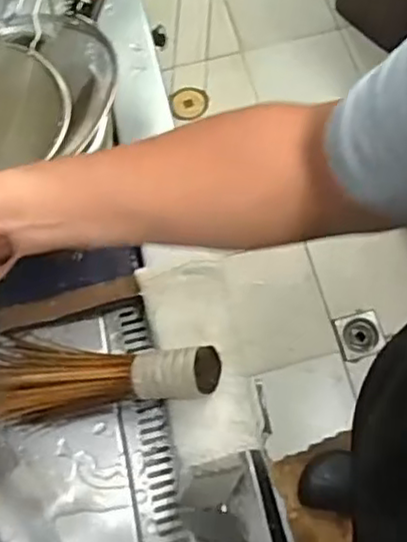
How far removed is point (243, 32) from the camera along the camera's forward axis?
6.560 ft

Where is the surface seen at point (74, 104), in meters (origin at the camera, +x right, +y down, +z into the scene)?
(-0.141, -0.184, 0.721)

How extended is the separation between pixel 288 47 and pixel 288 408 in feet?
3.063

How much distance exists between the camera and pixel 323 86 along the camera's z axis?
5.888ft

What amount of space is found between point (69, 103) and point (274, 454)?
970 mm

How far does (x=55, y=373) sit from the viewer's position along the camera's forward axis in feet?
2.531

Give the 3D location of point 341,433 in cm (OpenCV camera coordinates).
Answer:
(29.0, 33.3, 142.9)

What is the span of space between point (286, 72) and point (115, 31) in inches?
37.73

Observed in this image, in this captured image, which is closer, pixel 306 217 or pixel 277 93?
pixel 306 217

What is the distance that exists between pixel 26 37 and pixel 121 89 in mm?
200

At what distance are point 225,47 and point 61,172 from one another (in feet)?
5.352

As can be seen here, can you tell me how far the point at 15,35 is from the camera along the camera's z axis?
0.744 meters

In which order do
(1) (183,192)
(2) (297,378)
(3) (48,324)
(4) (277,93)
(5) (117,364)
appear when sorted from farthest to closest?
(4) (277,93), (2) (297,378), (3) (48,324), (5) (117,364), (1) (183,192)

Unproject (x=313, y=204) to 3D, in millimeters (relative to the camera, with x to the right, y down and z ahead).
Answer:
(81, -50, 480)

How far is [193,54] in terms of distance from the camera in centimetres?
197.5

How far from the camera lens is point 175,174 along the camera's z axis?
1.545 feet

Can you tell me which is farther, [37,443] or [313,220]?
[37,443]

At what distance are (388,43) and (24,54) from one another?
127.7cm

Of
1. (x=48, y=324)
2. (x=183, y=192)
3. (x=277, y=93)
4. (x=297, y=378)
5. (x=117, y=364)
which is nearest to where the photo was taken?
(x=183, y=192)

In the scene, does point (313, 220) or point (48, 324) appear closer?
point (313, 220)

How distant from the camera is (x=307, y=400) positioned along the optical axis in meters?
1.438

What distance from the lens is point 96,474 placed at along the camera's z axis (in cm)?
80.0

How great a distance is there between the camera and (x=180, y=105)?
1778mm
